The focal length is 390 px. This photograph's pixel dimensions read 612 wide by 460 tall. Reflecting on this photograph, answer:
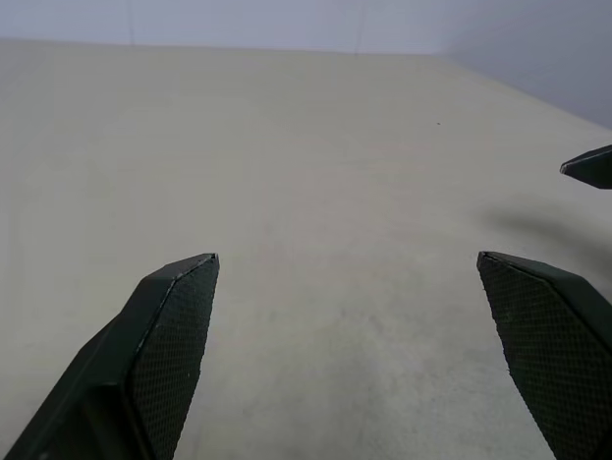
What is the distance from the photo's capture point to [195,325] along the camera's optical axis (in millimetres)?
86

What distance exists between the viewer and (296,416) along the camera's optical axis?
0.174 m

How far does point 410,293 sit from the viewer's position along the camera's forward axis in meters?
0.243

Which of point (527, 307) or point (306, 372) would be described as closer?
point (527, 307)

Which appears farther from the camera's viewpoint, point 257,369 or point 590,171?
point 590,171

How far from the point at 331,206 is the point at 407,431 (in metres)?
0.174

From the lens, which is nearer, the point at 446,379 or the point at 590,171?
the point at 446,379

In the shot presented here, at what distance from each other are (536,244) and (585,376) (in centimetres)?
26.8

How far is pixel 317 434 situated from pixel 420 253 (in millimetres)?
151

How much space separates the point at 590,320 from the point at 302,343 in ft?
0.511

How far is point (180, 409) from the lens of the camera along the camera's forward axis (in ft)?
0.247

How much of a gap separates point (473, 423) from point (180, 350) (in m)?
0.165

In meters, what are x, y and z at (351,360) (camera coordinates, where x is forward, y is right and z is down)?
(0.201, 0.023, 0.068)

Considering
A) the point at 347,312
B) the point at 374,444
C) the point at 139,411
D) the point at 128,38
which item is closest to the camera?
the point at 139,411

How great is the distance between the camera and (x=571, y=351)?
0.067m

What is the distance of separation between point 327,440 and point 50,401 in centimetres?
13.8

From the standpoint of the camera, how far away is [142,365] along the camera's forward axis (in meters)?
0.061

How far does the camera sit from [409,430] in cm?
17.6

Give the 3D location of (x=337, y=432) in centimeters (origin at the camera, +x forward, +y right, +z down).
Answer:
(17.0, 1.4, 9.1)

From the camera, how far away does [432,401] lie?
0.189 meters

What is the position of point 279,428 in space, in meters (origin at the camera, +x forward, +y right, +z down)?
(0.168, -0.012, 0.087)

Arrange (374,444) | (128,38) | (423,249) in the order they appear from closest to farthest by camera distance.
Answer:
(374,444) → (423,249) → (128,38)

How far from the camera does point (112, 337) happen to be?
0.063 metres
